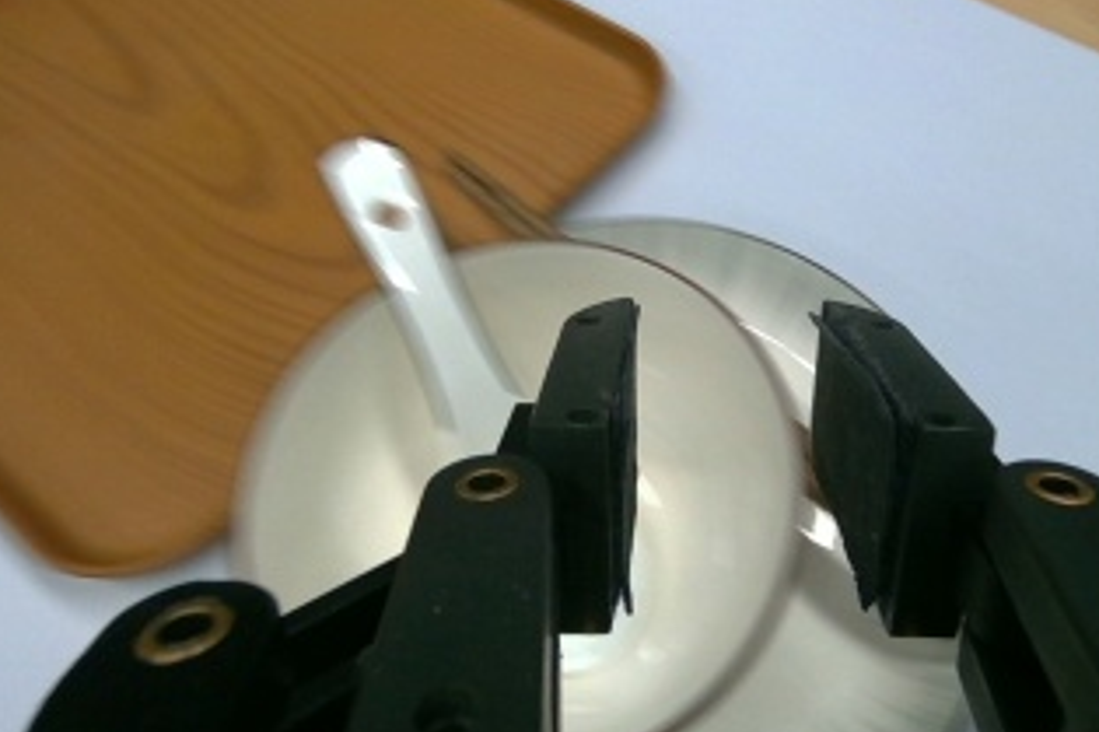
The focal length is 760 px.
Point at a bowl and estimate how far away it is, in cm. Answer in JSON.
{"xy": [355, 495], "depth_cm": 17.0}
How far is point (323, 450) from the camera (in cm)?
16.6
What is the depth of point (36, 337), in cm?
24.6
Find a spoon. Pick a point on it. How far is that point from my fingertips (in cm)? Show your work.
Where the fingertips would meet: pixel (720, 380), depth ~ 11.2 cm
Spoon: pixel (400, 267), depth ~ 17.3 cm
Forward = object depth - fingertip depth = 17.3 - 11.2 = 6.1 cm
Right of the fingertips ~ -6.8 cm
Down from the fingertips ~ -2.2 cm
Distance = sqrt(forward**2 + right**2 + down**2) = sqrt(6.1**2 + (-6.8)**2 + (-2.2)**2) = 9.4 cm
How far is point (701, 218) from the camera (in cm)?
27.9
